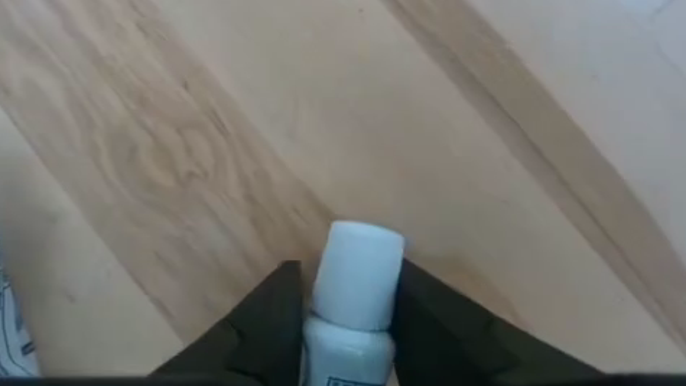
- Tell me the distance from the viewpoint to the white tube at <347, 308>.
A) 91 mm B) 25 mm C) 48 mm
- A
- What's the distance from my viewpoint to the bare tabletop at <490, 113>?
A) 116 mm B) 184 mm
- A
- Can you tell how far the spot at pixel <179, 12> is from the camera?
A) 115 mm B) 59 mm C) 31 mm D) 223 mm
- A
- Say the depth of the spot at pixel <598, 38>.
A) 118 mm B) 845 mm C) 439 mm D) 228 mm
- A
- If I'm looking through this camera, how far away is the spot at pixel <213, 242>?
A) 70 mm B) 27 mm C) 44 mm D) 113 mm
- D
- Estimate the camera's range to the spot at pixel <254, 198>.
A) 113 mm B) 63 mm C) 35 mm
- A
